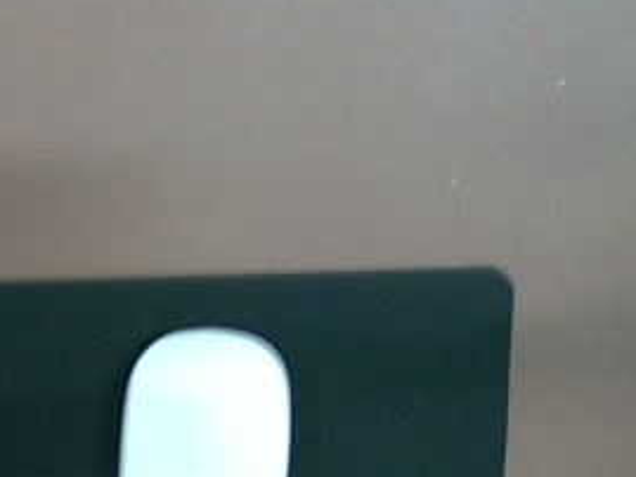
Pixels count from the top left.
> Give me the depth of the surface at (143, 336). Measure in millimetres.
326 mm
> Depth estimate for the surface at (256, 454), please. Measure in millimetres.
324 mm
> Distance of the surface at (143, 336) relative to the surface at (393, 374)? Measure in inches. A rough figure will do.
4 in
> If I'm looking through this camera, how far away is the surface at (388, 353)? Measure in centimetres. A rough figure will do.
35 cm
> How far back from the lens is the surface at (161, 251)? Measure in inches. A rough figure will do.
13 in
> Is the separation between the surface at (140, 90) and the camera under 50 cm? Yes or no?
yes
